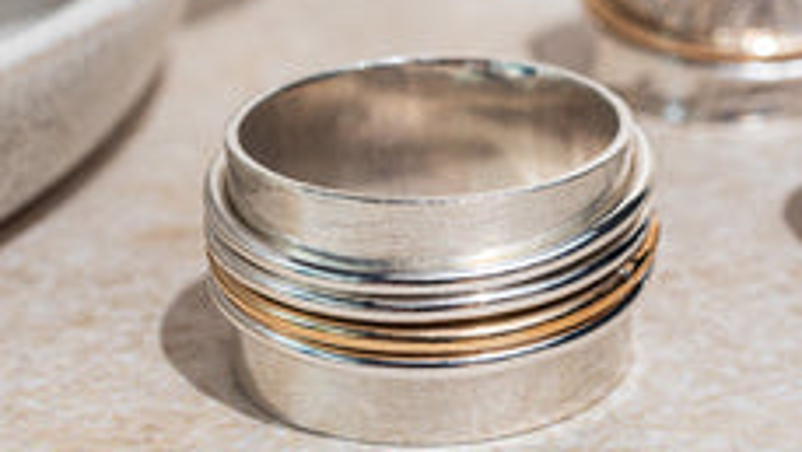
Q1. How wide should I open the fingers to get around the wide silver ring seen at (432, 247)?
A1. 24 mm

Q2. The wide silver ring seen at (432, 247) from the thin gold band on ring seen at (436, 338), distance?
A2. 5 mm

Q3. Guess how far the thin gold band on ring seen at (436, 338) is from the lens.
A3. 185 mm

